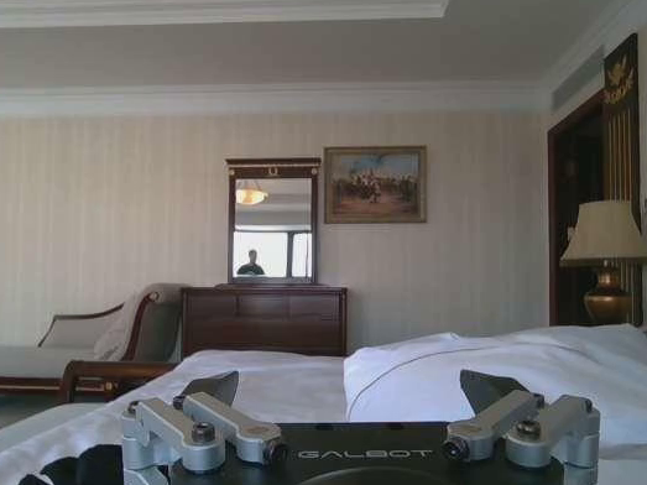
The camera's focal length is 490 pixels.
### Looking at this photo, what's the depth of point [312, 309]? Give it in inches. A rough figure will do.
Point [312, 309] sits about 130 inches away.

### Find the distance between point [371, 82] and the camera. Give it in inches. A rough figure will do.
Approximately 152 inches.

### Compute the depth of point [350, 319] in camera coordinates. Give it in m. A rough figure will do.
I'd say 3.76 meters.

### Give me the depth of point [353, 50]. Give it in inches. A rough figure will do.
Depth: 132 inches.

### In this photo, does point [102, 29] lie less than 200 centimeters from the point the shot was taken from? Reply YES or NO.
NO.

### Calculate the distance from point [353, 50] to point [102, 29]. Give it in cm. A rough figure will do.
Roughly 160 centimeters in a straight line.

